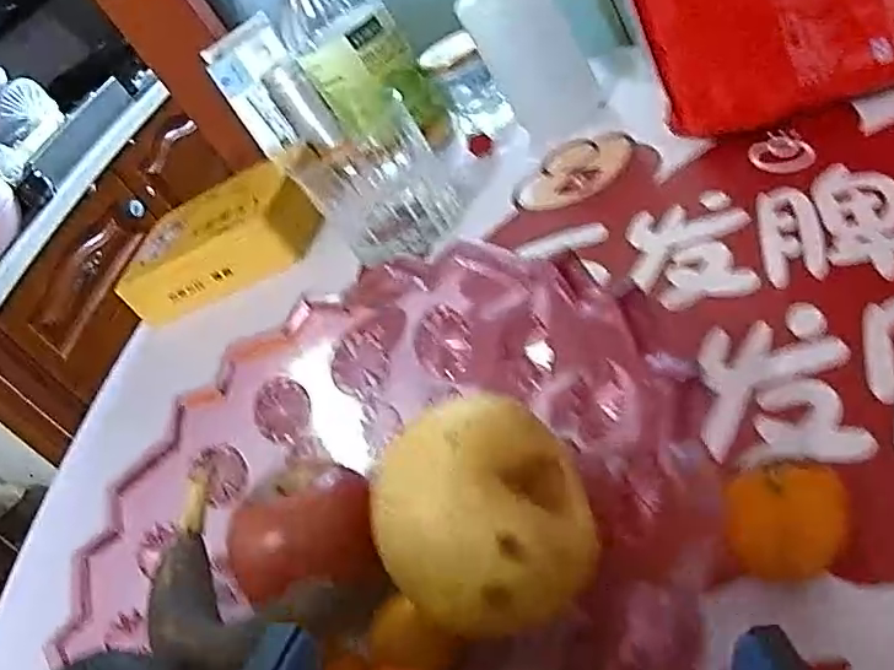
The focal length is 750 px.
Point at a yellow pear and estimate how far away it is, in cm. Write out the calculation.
Pixel: (481, 509)
Edges: (476, 392), (491, 640)
Span in pixels = sqrt((491 - 476)^2 + (640 - 392)^2) = 248 px
Actual span: about 7.1 cm
Distance = focal length * actual span / span in pixels = 750 * 7.1 / 248 = 21.5 cm
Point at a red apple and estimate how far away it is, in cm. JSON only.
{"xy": [295, 533], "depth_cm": 26.0}
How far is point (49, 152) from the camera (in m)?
1.247
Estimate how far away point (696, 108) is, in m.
0.369
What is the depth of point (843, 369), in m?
0.265
